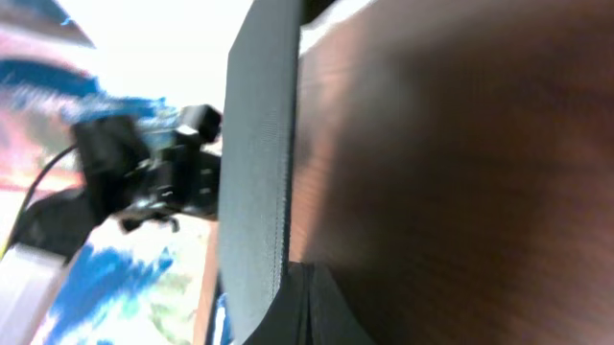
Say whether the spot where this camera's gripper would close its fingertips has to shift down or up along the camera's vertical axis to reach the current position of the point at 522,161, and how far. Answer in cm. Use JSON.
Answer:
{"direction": "up", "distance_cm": 3.9}

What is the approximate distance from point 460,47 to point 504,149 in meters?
0.069

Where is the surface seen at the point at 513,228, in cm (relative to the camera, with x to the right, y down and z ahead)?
(8.7, 2.4, 12.8)

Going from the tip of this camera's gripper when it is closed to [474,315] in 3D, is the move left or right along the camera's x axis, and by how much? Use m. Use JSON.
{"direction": "right", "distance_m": 0.076}

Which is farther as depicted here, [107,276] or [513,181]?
[107,276]

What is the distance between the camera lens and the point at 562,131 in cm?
11.8

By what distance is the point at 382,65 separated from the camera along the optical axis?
0.799 ft

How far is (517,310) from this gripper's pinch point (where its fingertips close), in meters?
0.090

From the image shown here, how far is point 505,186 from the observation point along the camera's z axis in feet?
0.444

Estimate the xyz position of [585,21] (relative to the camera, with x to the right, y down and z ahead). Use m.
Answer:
(0.108, -0.057, 0.118)

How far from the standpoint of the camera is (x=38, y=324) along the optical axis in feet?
1.098

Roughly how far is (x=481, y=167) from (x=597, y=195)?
0.047 meters

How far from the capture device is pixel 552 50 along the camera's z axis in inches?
5.01

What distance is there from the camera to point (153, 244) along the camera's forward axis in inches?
45.95

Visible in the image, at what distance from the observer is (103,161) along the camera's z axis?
346mm

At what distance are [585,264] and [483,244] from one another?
0.038m

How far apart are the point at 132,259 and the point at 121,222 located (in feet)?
3.010

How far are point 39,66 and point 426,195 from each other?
1.321 metres

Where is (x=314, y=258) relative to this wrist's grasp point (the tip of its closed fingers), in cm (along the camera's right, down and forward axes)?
(1.0, 4.6, 19.4)

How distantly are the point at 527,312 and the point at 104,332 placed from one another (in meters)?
1.393

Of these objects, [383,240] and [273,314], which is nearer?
[273,314]

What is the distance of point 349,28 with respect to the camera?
12.29 inches

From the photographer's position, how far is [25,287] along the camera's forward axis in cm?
32.2

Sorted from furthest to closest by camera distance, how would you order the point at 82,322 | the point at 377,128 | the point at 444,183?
the point at 82,322 > the point at 377,128 > the point at 444,183

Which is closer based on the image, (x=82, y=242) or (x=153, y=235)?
(x=82, y=242)

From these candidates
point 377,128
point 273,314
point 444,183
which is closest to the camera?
point 273,314

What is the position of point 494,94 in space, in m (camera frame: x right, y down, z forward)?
(0.091, -0.037, 0.148)
